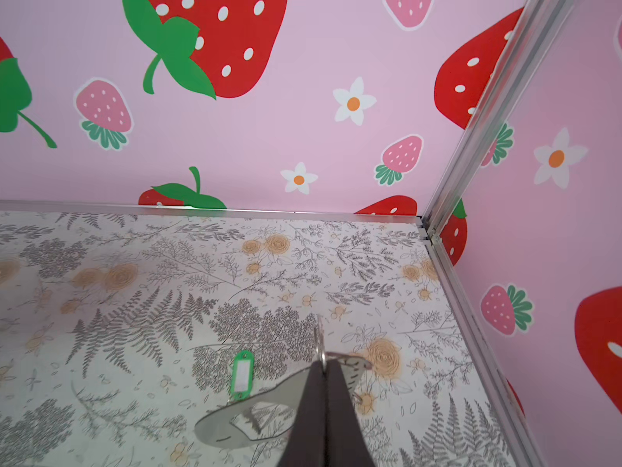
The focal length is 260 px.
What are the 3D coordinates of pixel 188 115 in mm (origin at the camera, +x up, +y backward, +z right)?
(159, -382, -173)

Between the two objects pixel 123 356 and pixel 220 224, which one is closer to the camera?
pixel 123 356

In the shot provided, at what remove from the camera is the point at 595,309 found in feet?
0.80

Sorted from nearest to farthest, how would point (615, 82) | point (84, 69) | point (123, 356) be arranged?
1. point (615, 82)
2. point (123, 356)
3. point (84, 69)

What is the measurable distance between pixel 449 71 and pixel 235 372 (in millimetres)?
454

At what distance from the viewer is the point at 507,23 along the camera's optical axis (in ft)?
1.01

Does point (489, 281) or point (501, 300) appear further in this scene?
point (489, 281)

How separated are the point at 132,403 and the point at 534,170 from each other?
1.728 ft

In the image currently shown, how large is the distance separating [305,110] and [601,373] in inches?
17.27

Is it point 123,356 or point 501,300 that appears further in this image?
point 501,300

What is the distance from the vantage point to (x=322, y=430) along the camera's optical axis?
6.7 cm

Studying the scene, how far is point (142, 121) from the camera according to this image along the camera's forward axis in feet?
1.27

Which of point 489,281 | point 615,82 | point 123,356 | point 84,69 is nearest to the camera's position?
point 615,82

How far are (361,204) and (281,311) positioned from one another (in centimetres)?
25.3

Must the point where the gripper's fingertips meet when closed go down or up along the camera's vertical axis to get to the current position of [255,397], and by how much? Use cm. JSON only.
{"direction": "down", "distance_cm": 11.8}

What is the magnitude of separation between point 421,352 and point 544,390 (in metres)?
0.14

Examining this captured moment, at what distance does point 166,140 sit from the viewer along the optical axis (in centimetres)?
40.8

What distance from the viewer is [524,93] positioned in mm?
330

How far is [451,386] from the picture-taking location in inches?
12.21

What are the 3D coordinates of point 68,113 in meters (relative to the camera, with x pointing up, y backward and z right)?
(0.156, -0.379, -0.334)

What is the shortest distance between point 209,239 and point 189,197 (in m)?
0.10

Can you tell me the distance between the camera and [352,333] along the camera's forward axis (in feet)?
1.13

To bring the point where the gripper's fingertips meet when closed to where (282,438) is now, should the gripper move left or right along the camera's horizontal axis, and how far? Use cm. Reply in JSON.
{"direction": "left", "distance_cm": 3.3}

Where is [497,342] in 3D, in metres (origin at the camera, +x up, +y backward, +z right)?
(-0.151, -0.373, 0.278)

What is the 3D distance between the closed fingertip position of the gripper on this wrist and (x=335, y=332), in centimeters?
26.1

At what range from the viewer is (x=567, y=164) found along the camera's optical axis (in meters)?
0.27

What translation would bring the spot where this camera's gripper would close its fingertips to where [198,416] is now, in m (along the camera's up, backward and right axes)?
(-0.127, -0.184, -0.119)
